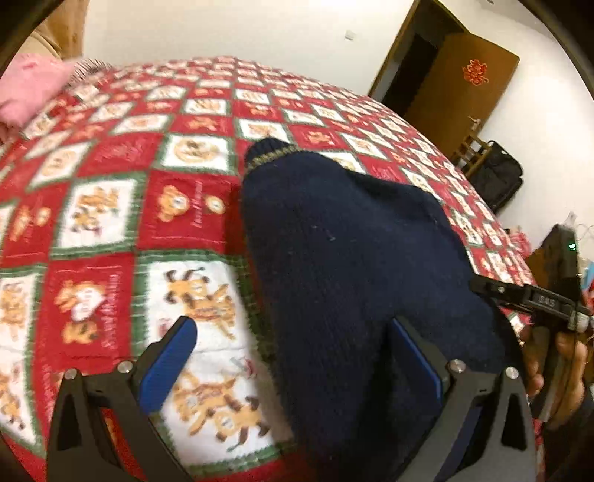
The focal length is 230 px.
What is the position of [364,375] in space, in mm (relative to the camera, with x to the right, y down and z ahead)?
(36, 60, 96)

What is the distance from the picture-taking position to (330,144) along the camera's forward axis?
1.133 feet

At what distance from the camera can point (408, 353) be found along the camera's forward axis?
8.2 cm

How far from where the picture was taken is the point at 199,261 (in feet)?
0.54

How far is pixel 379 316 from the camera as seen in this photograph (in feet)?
0.36

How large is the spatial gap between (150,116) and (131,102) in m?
0.12

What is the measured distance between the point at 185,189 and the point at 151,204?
0.04m

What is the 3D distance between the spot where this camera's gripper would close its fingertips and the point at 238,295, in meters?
0.05

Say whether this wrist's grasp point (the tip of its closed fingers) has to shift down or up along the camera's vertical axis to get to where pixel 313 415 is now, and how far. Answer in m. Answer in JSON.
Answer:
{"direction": "down", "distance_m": 0.044}

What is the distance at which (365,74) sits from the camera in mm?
1578

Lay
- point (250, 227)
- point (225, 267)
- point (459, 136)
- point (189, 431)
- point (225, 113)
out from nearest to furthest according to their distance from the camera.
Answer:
point (189, 431) < point (250, 227) < point (225, 267) < point (225, 113) < point (459, 136)

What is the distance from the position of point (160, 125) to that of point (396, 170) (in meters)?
0.40

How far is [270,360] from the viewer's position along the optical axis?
0.450 ft

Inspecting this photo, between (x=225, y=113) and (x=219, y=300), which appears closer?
(x=219, y=300)

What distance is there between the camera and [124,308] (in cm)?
12.0

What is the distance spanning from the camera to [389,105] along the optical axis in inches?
121.81

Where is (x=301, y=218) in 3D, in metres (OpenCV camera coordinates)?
(0.006, -0.020, 0.132)

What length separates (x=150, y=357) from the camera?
0.07 meters

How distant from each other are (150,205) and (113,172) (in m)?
0.07

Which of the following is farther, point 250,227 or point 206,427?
point 250,227

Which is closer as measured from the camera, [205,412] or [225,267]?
[205,412]

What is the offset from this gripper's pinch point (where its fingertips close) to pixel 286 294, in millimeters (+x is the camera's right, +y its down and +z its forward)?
(-2, -13, -14)

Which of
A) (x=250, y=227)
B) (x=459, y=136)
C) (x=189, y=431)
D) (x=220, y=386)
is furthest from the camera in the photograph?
(x=459, y=136)

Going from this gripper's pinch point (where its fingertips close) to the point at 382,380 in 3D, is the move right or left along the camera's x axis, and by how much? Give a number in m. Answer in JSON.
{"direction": "right", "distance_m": 0.046}

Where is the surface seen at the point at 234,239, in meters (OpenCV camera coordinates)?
(-0.048, -0.011, 0.188)

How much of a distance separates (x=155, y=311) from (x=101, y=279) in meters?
0.05

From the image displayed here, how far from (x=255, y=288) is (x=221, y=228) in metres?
0.06
